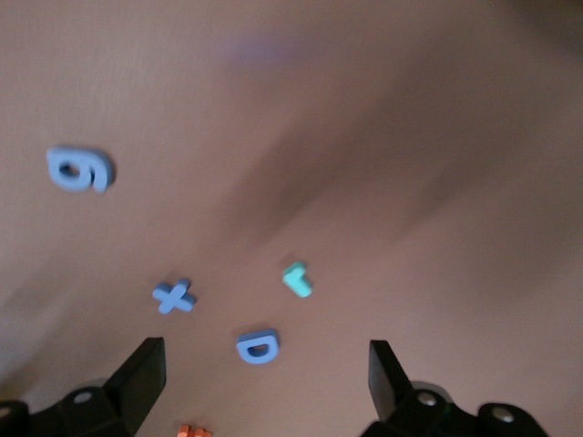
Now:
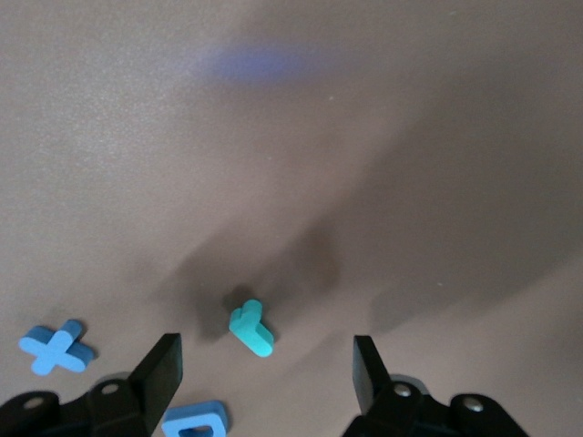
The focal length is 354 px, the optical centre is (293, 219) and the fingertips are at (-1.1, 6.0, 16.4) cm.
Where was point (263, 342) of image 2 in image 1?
[304, 287]
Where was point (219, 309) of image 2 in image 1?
[276, 268]
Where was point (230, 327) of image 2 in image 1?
[283, 279]
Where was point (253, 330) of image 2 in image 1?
[297, 280]
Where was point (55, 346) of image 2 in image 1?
[174, 294]
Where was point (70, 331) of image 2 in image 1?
[184, 284]
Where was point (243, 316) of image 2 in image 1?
[292, 272]
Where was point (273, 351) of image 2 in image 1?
[312, 292]
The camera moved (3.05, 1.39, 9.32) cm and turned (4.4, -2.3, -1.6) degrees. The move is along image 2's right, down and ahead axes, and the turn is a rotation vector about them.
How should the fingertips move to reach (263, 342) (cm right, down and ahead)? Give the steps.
Match in image 1: (304, 287)
Lens distortion: small
Without the rotation = (304, 287) rotated by (-4.4, 2.3, 1.6) degrees = (316, 316)
Parallax in x = 316 - 263 = 53 px
Pixels from centre = 316 - 293 = 23 px
Depth = (focal length * move right - pixels from centre * move ahead) / parallax = (354 * 3.05 - 23 * 9.32) / 53 = (1079.7 - 214.36) / 53 = 865.34 / 53 = 16.3 cm
Right of the camera = (x - centre x) * depth / focal length = (263 - 293) * 16.3 / 354 = -1.4 cm
Down from the camera = (y - centre y) * depth / focal length = (342 - 219) * 16.3 / 354 = 5.7 cm
Offset = (right, down, depth) - fingertips = (-1.4, 5.7, 16.3) - (-1.1, 6.0, 16.4) = (-0.3, -0.3, -0.1) cm
Between the fingers? yes
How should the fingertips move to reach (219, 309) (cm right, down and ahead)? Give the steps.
Match in image 1: (276, 268)
Lens distortion: small
Without the rotation = (276, 268) rotated by (-4.4, 2.3, 1.6) degrees = (288, 296)
Parallax in x = 288 - 219 = 69 px
Pixels from centre = 288 - 293 = -5 px
Depth = (focal length * move right - pixels from centre * move ahead) / parallax = (354 * 3.05 - (-5) * 9.32) / 69 = (1079.7 - (-46.6)) / 69 = 1126.3 / 69 = 16.3 cm
Right of the camera = (x - centre x) * depth / focal length = (219 - 293) * 16.3 / 354 = -3.4 cm
Down from the camera = (y - centre y) * depth / focal length = (309 - 219) * 16.3 / 354 = 4.1 cm
Offset = (right, down, depth) - fingertips = (-3.4, 4.1, 16.3) - (-1.1, 6.0, 16.4) = (-2.3, -1.9, -0.1) cm
Between the fingers? maybe
